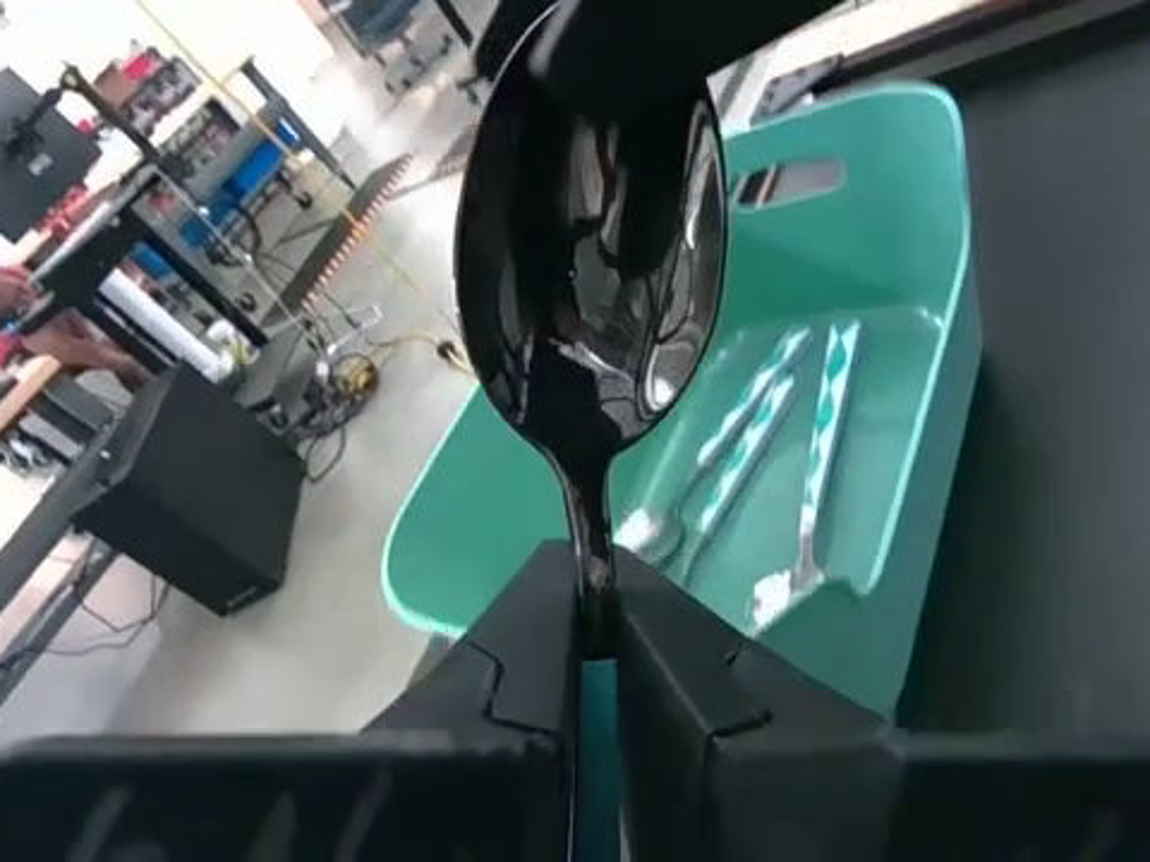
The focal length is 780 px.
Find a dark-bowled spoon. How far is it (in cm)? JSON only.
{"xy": [592, 219], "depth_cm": 9.5}
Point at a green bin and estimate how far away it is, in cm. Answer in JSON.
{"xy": [849, 252], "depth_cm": 39.3}
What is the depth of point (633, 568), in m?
0.095
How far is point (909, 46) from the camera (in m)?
0.535
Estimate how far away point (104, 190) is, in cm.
300.6
